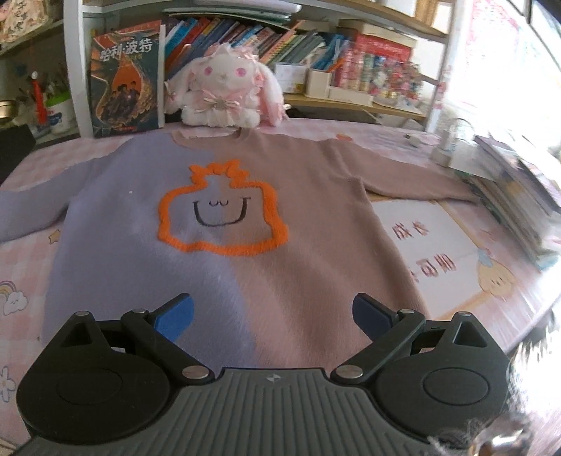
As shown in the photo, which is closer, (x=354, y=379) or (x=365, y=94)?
(x=354, y=379)

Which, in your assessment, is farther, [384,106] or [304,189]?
[384,106]

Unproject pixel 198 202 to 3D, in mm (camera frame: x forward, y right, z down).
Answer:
(300, -86, -36)

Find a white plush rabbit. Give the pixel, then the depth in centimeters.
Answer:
(224, 91), 43.4 centimeters

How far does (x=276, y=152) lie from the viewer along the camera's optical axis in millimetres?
408

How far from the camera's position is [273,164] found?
378mm

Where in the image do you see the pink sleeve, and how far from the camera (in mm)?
(414,182), 397 mm

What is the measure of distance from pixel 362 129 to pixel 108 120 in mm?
571

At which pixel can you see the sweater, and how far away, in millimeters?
[228,274], 213 millimeters

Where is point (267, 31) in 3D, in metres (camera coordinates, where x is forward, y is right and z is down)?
(0.497, -0.010, -0.489)

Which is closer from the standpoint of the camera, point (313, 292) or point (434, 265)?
point (313, 292)

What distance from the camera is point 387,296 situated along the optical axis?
225mm

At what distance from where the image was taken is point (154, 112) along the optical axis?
43.4 centimetres

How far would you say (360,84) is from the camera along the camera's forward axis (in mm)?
601

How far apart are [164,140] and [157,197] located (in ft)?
0.52

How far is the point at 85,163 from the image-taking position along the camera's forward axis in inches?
13.91

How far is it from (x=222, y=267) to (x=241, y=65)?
39.0 cm

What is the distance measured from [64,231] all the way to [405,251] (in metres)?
0.41

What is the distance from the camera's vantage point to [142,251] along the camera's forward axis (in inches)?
8.88

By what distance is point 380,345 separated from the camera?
0.07 meters
